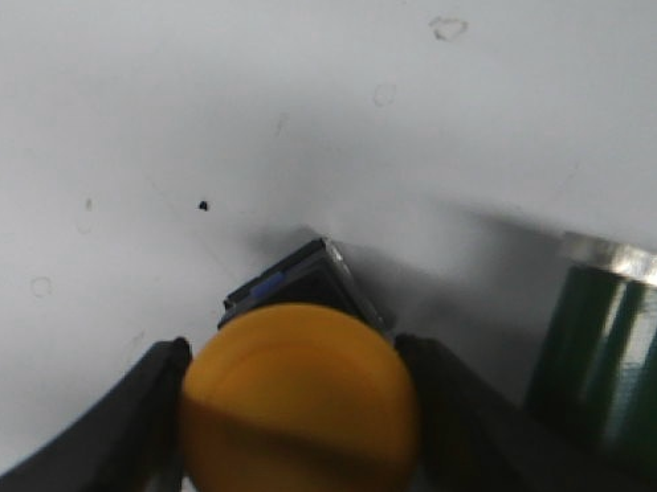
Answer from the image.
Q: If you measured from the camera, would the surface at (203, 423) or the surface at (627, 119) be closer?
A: The surface at (203, 423)
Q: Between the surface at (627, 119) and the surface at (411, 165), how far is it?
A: Approx. 5.7 centimetres
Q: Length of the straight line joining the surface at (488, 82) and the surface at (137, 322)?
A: Approx. 11.3 centimetres
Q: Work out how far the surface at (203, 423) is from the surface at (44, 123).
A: Approx. 10.6 centimetres
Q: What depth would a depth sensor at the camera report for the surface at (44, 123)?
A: Approx. 16.9 centimetres
